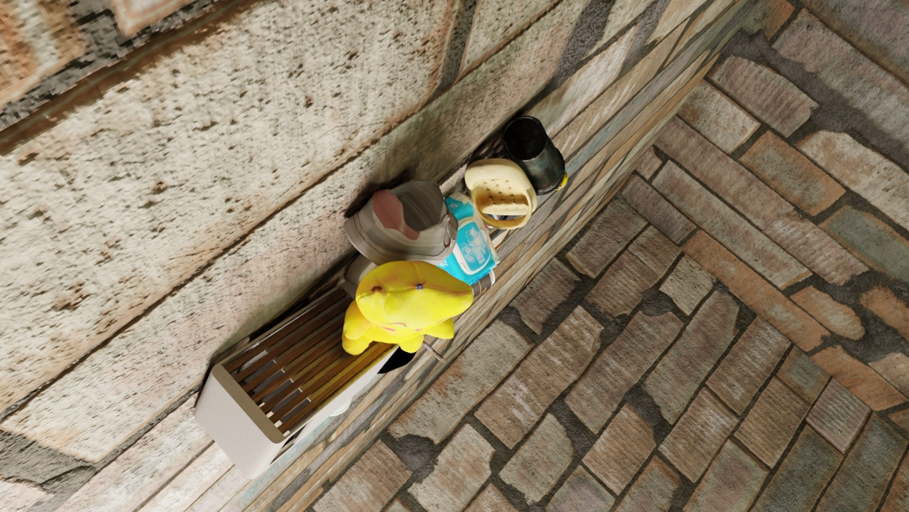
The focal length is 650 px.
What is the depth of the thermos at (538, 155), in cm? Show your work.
Opposite edges: (512, 120), (557, 190)
Actual size across the view: about 13.7 cm
Size in pixels = sqrt((557 - 512)^2 + (190 - 120)^2) = 83 px
Distance from the camera = focal length * actual size / size in pixels = 650 * 13.7 / 83 = 107.3 cm
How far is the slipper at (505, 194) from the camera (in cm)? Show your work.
Opposite edges: (469, 193), (536, 193)
Actual size across the view: about 10.8 cm
Size in pixels = 536 - 469 = 67 px
Distance from the camera = focal length * actual size / size in pixels = 650 * 10.8 / 67 = 104.8 cm
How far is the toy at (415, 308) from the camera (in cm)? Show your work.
Opposite edges: (349, 304), (471, 304)
Actual size across the view: about 14.3 cm
Size in pixels = 471 - 349 = 122 px
Distance from the camera = focal length * actual size / size in pixels = 650 * 14.3 / 122 = 76.2 cm
